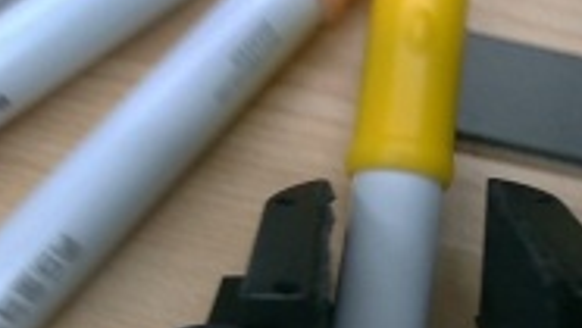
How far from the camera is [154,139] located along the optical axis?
10.9 centimetres

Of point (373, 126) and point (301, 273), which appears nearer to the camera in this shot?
point (301, 273)

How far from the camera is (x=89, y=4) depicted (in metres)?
0.119

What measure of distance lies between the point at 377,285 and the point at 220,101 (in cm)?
4.2

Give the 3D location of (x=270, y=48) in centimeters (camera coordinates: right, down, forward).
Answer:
(-0.3, -1.9, 11.5)

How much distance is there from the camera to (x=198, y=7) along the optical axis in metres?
0.131

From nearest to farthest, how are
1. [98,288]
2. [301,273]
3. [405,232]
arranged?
[301,273]
[405,232]
[98,288]

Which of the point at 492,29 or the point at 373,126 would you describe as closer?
the point at 373,126

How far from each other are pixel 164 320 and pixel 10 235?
1.07 inches

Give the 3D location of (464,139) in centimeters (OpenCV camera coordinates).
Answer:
(3.1, -0.4, 11.9)

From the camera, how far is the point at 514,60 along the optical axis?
0.394 feet

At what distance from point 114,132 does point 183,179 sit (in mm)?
16

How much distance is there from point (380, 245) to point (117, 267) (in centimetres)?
4.8

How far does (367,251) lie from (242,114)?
43 mm

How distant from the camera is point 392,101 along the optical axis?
0.353 ft

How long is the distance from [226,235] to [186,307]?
0.014 meters

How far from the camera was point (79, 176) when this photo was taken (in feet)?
0.350

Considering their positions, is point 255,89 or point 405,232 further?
point 255,89

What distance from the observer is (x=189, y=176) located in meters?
0.121

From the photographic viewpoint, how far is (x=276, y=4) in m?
0.114

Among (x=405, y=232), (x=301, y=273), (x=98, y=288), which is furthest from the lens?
(x=98, y=288)

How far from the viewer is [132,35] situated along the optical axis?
12.9cm

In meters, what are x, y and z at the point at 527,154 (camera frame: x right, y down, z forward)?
(0.042, -0.002, 0.119)
